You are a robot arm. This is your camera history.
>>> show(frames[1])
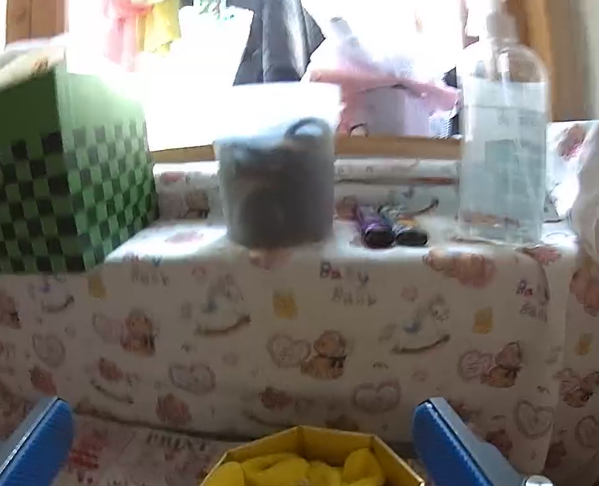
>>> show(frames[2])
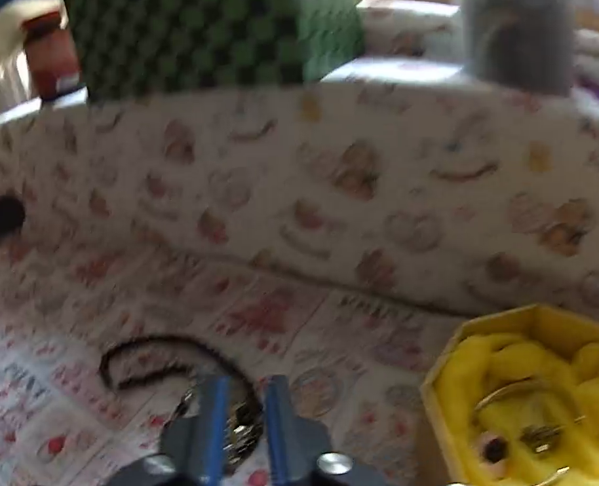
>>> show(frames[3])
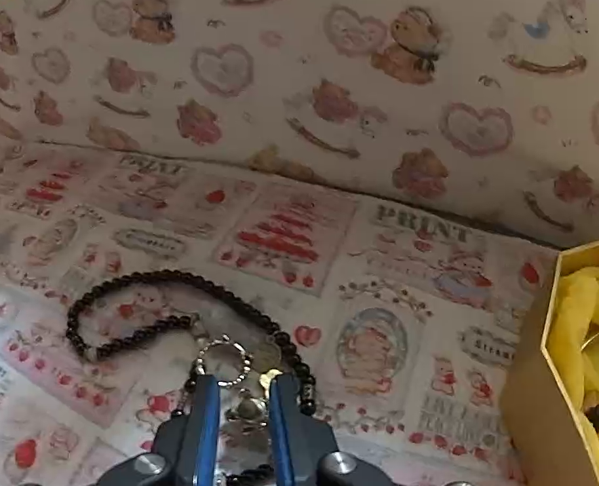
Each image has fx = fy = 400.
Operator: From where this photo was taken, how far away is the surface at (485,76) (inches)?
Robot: 6.1
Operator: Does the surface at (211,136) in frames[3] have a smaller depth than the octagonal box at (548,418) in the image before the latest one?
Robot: No
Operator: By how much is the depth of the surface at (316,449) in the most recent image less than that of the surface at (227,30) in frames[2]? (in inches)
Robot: 4.4
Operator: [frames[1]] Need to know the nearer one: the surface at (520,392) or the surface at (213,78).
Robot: surface at (520,392)
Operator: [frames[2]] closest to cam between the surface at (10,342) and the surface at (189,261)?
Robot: surface at (10,342)
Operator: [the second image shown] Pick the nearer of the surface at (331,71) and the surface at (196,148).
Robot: surface at (331,71)
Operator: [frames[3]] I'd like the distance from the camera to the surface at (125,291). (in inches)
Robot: 6.8
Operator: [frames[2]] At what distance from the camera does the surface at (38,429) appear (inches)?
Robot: 6.7
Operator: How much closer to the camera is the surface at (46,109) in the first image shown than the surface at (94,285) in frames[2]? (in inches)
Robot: 4.1
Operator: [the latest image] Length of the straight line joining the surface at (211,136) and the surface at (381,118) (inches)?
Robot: 4.1
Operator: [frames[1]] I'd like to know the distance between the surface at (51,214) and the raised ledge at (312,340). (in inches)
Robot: 7.3
